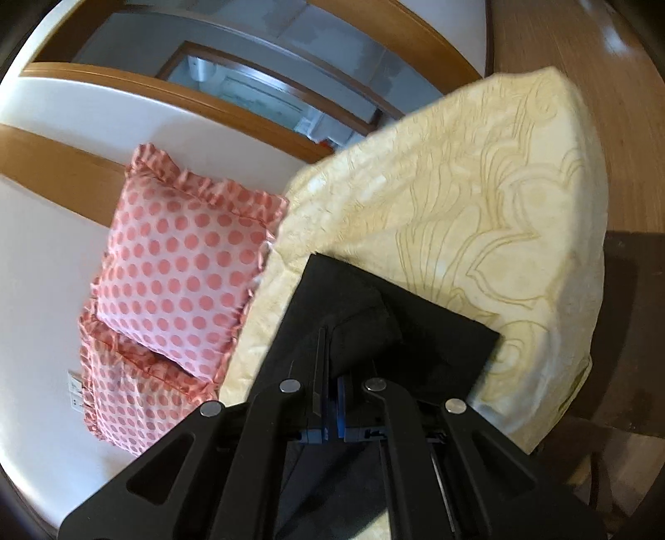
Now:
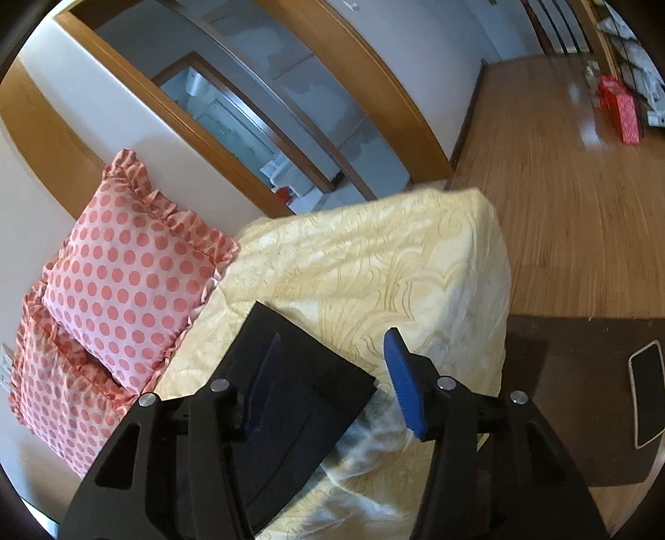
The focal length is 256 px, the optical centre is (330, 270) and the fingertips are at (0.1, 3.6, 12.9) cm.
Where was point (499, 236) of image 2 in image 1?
[592, 124]
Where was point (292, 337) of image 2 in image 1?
[367, 290]
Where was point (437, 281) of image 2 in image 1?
[552, 180]
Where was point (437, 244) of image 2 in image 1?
[533, 131]
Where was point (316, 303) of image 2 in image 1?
[391, 237]
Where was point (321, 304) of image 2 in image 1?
[399, 237]
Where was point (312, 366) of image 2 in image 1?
[404, 329]
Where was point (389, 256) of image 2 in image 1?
[475, 159]
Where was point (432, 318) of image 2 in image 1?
[561, 232]
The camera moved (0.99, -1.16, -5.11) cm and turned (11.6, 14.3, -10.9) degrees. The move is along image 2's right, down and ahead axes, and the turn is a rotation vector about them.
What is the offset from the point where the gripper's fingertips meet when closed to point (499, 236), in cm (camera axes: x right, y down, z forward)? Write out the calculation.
Same point in image 1: (592, 124)
Lens distortion: too large to triangulate
Estimated depth: about 17.1 cm
Right of the camera: about 13.5 cm
Down from the camera: about -2.7 cm
From the fingertips = (right, down, depth) - fingertips = (13.5, -2.7, 17.1) - (0.1, 3.6, 12.9) = (13.4, -6.3, 4.2) cm
Between the fingers? no
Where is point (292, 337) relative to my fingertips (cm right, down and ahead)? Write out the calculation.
Same point in image 1: (367, 290)
Lens distortion: small
Corrected for the turn = (367, 290) rotated by (-11.6, -14.3, 10.9) degrees = (293, 344)
Shift in y = 344 - 337 = 7 px, too small to triangulate
Estimated depth: about 19.3 cm
Right of the camera: about -3.0 cm
Down from the camera: about 5.2 cm
From the fingertips = (right, down, depth) - fingertips = (-3.0, 5.2, 19.3) - (0.1, 3.6, 12.9) = (-3.1, 1.6, 6.4) cm
Between the fingers? no
